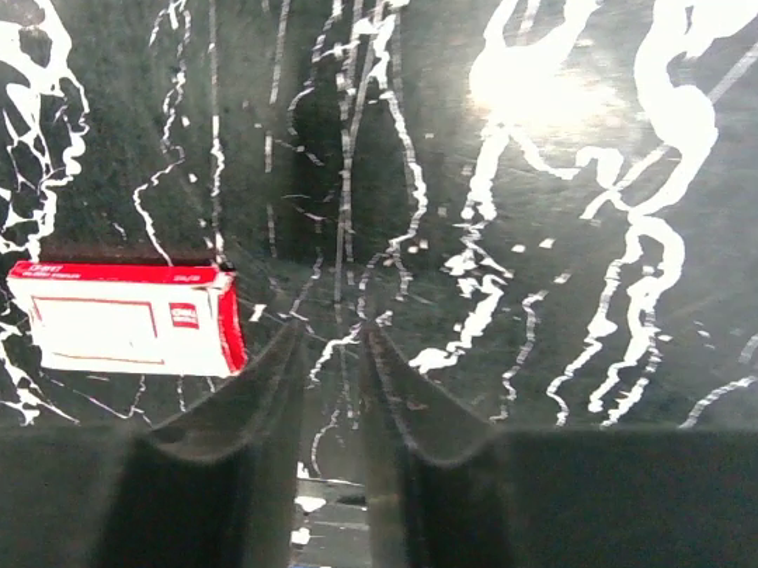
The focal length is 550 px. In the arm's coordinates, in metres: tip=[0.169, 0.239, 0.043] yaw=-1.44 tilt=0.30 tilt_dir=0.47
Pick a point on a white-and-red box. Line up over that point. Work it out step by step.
White-and-red box: at (148, 320)
Going straight down, the gripper lands at: (343, 270)
Offset right in the image ≈ -0.062 m
Offset up in the image ≈ -0.015 m
Image right, in the arm's axes = (cos(yaw), sin(yaw)) = (cos(-1.44), sin(-1.44)) = (0.130, -0.991)
Image up, in the arm's axes = (-sin(yaw), cos(yaw)) = (0.991, 0.130)
Move = offset right × image right + offset up × image up = -0.062 × (0.130, -0.991) + (-0.015) × (0.991, 0.130) = (-0.023, 0.059) m
Target = tip + move = (0.169, 0.239) + (-0.023, 0.059) = (0.146, 0.298) m
Length of the move = √((-0.023)² + 0.059²) = 0.063 m
Lined up already (within 0.02 m)? 0.063 ≥ 0.02, so no
